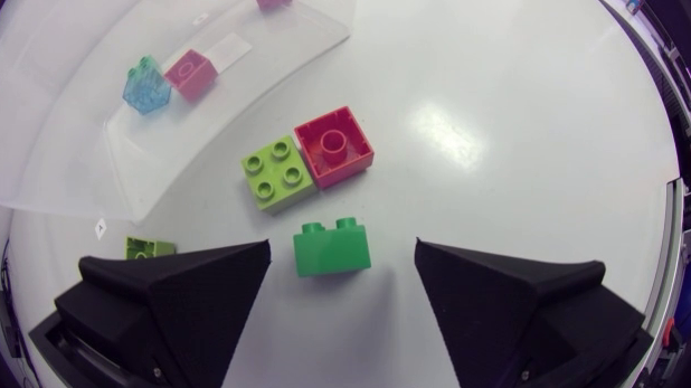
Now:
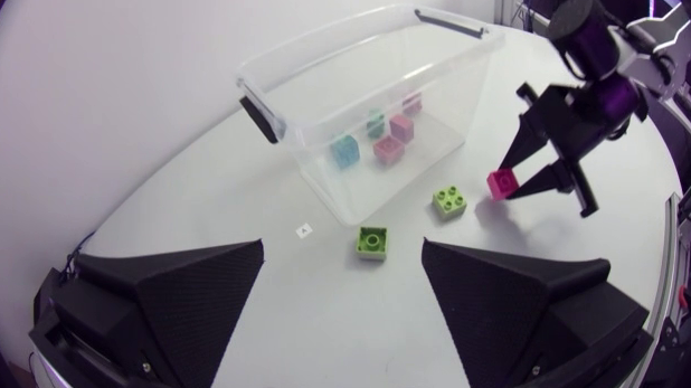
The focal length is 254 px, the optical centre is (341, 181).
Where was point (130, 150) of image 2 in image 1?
out of view
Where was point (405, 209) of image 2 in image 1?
[205, 189]
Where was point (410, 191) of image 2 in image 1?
[219, 149]
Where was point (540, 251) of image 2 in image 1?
hidden
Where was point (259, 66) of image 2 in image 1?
out of view
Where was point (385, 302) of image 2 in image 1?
hidden
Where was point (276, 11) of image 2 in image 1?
out of view
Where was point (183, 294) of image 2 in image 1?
on the gripper
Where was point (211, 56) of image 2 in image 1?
[51, 8]
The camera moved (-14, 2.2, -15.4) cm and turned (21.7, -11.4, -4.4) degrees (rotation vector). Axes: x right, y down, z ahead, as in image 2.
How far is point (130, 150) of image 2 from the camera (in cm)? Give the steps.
In image 1: out of view, so can't triangulate
Depth ~ 41.6 cm
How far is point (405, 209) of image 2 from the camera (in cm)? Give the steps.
In image 1: (205, 189)
Lens distortion: too large to triangulate
Depth ~ 30.6 cm
